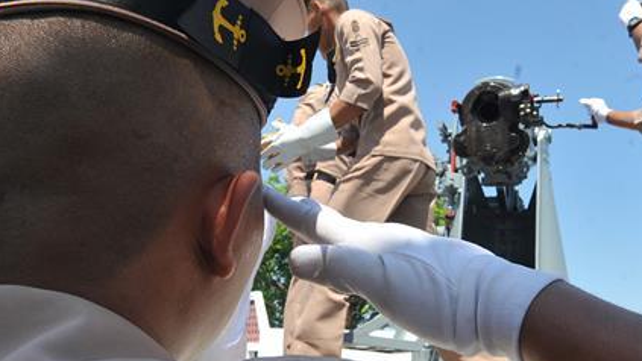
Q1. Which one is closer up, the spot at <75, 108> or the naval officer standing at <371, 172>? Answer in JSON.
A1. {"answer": "spot at <75, 108>"}

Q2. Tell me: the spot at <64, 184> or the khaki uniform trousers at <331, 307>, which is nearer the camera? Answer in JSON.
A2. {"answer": "spot at <64, 184>"}

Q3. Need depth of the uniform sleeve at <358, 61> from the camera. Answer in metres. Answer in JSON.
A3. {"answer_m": 3.59}

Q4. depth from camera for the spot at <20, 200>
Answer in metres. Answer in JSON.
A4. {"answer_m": 1.24}

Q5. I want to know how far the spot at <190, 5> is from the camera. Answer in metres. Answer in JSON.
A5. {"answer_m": 1.35}

